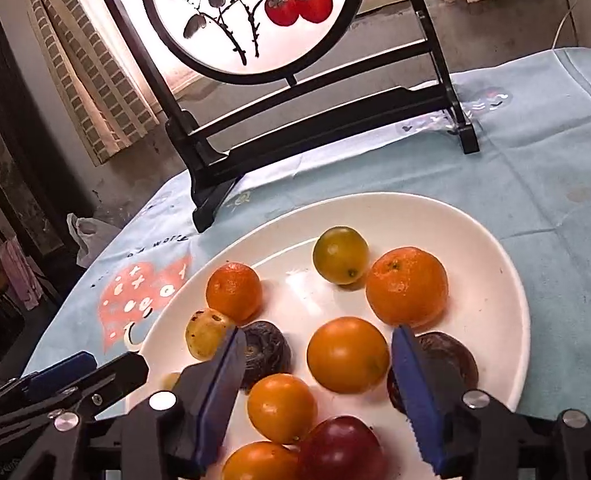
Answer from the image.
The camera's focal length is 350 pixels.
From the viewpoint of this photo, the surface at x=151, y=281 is 388 mm away.
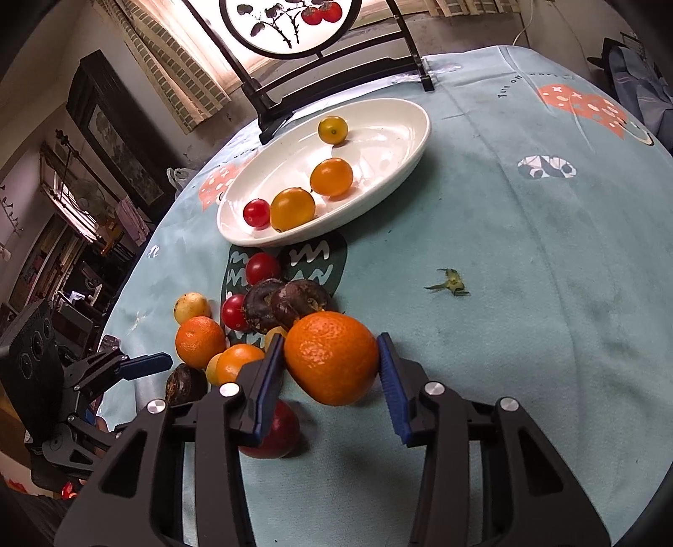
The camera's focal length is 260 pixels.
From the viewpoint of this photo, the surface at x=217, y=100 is 948 mm away.
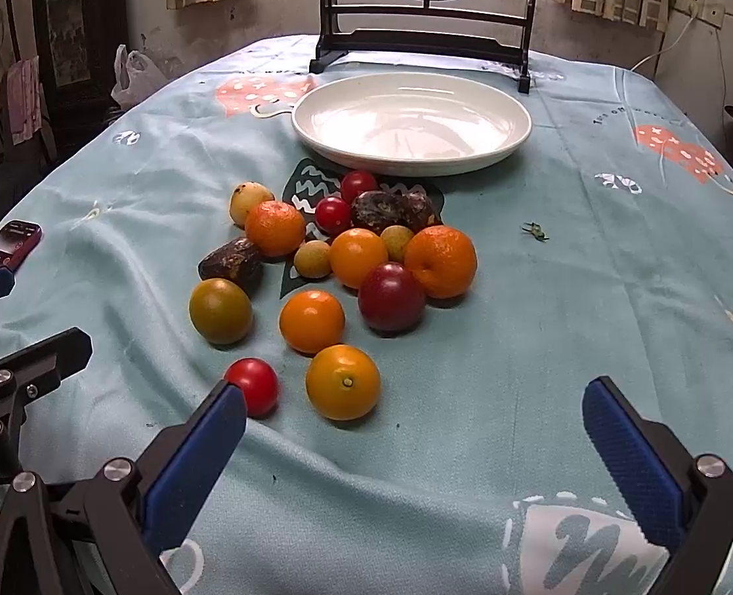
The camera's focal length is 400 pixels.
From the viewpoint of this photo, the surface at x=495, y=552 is 133 mm away.
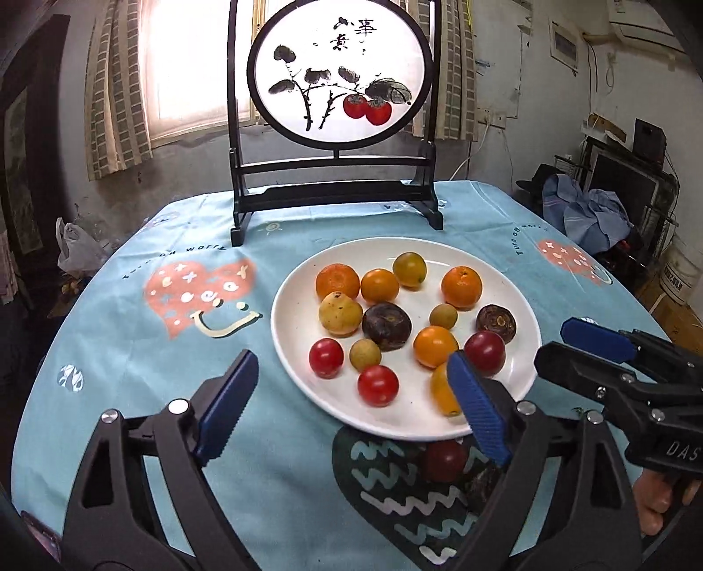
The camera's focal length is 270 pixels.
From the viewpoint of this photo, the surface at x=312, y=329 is 250 mm away.
